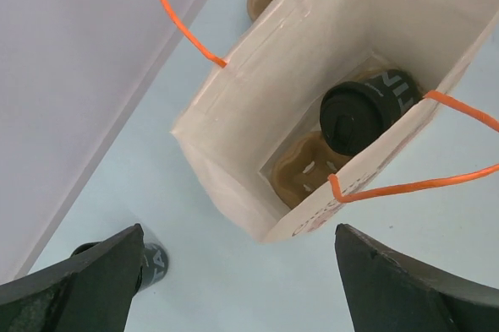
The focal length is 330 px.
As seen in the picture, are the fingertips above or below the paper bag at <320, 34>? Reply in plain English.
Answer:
In the picture, the fingertips are below the paper bag at <320, 34>.
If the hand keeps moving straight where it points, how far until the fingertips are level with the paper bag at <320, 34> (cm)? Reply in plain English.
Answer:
Roughly 22.7cm ahead of the tips.
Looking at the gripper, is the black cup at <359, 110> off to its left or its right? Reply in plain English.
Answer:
Looks like right.
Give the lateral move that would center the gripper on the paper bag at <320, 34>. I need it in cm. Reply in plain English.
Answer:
Approximately 7.6cm right.
